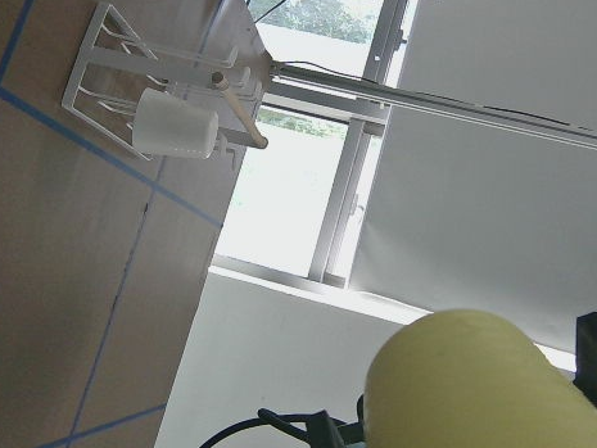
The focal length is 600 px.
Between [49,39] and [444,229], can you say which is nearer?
[49,39]

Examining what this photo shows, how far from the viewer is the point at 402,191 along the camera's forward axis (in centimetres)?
253.7

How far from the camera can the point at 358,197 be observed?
9.000ft

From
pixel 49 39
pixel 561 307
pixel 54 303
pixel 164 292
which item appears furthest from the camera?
pixel 561 307

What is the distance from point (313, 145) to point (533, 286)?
3.853ft

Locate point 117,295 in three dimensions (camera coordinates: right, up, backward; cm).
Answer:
(-27.7, -11.0, -93.9)

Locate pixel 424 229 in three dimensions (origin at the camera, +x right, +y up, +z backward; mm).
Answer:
(531, -22, -2494)

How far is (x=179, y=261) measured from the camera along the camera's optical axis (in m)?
1.151

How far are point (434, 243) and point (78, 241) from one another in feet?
6.202

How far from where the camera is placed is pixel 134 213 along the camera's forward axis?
3.009 ft

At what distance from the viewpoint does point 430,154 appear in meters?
2.538

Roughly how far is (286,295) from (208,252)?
1196mm

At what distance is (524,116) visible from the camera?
1263 mm

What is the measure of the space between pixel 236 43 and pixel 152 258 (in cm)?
43.9

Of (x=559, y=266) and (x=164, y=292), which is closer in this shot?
(x=164, y=292)

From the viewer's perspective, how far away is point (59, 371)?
0.829 m

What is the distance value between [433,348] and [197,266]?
106.9cm

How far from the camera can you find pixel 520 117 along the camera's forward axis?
4.145 ft

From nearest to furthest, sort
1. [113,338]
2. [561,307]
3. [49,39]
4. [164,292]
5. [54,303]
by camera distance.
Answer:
1. [49,39]
2. [54,303]
3. [113,338]
4. [164,292]
5. [561,307]

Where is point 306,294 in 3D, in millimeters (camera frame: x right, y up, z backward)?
(33, -295, -2509)

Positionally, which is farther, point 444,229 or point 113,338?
point 444,229

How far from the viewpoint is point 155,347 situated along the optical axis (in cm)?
114.9

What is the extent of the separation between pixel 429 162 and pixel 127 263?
1.821m
